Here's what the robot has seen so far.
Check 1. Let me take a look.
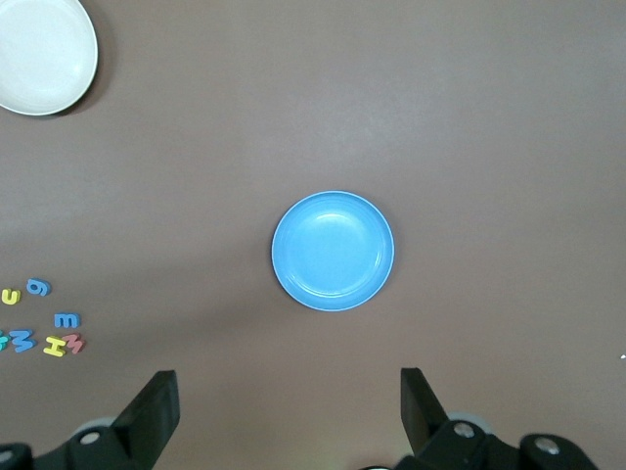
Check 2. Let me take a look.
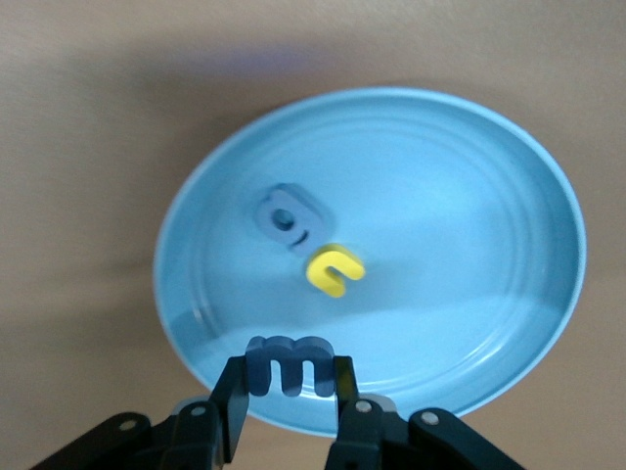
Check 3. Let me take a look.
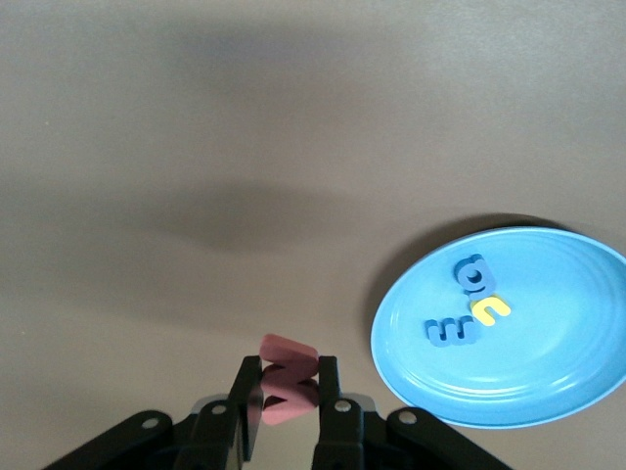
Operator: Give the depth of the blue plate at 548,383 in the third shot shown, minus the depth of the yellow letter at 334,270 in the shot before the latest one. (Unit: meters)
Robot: 0.125 meters
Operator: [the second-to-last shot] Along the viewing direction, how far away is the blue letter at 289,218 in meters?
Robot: 0.178 meters
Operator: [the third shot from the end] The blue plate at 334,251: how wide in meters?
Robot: 0.199 meters
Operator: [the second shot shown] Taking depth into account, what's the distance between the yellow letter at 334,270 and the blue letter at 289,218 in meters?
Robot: 0.036 meters
